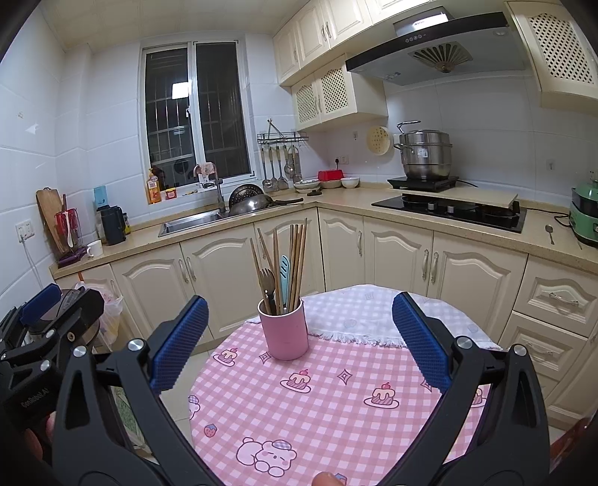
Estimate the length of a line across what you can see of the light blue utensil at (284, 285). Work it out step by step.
Physical size ≈ 9.7 cm
Endpoints: (284, 255), (284, 306)
Size in the image = 306 − 255 = 51 px
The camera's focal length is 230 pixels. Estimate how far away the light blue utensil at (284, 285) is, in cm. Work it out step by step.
Distance = focal length × physical size / size in the image = 230 × 9.7 / 51 = 43.7 cm
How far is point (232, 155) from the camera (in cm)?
177.8
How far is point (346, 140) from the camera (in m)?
1.848
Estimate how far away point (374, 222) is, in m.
1.078
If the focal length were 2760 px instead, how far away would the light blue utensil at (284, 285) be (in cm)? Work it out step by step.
Distance = focal length × physical size / size in the image = 2760 × 9.7 / 51 = 524.9 cm
